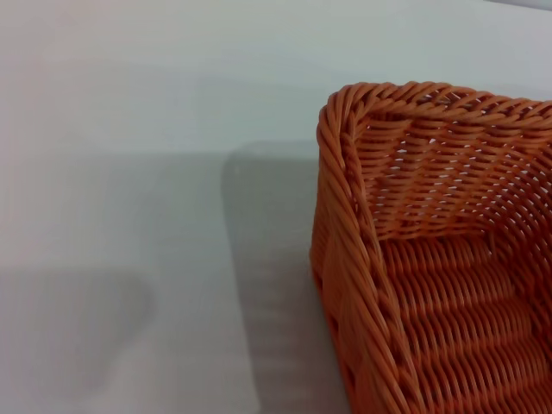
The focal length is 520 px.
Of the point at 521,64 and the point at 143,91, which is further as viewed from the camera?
the point at 521,64

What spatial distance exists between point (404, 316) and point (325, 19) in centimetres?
24.0

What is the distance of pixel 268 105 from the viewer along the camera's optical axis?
331 mm

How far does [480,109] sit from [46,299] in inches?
8.32

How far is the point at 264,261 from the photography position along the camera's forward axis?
27.2cm

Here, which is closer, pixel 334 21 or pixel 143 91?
pixel 143 91

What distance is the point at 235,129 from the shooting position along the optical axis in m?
0.311

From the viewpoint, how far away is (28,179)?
0.247 meters

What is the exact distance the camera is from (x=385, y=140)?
0.238 m

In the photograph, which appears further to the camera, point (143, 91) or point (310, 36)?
point (310, 36)

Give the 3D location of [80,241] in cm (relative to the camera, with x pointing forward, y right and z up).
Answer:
(24.1, -8.6, -1.5)

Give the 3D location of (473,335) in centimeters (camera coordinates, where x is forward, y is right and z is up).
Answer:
(27.7, 10.6, -6.6)

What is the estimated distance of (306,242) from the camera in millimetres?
288

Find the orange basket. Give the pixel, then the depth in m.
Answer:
(431, 250), 0.299 m

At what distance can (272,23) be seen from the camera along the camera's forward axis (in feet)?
1.223

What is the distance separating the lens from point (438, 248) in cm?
30.2

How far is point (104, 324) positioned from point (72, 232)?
0.046m

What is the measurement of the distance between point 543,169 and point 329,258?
0.481 ft
